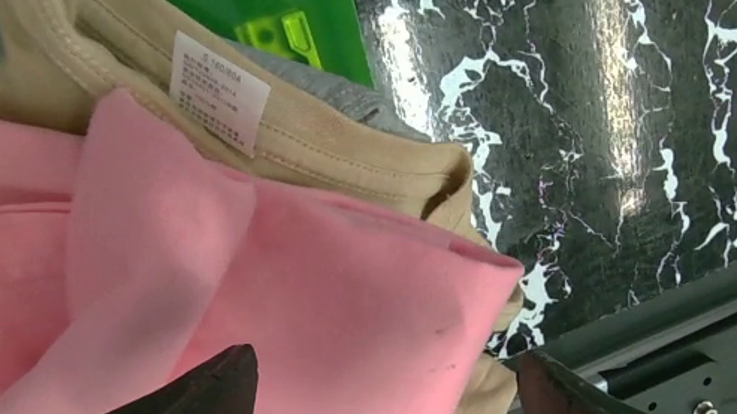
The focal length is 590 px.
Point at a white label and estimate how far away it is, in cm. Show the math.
Position in the image: (221, 96)
Endpoints: (173, 68), (260, 121)
Size in the image = sqrt((260 - 173)**2 + (121 - 68)**2) = 102 px
True size ~ 2.9 cm
Depth = focal length * true size / size in the image = 590 * 2.9 / 102 = 16.8 cm
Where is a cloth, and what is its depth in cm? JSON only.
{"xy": [75, 293], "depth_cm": 16.8}
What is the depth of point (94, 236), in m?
0.16
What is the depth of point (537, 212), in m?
0.29
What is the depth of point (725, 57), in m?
0.29
